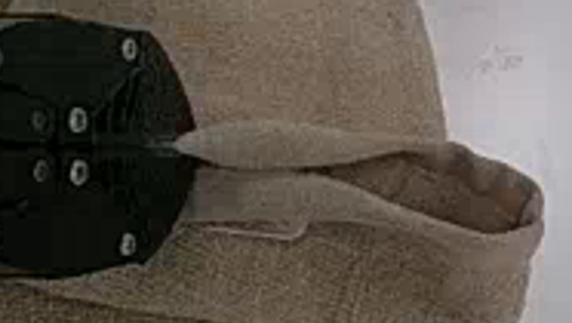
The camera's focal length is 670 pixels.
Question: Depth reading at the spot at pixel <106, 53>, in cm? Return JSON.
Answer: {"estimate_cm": 18}

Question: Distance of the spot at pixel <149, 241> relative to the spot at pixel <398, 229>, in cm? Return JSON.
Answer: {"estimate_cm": 9}

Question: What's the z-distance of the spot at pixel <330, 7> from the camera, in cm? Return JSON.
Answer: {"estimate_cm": 30}

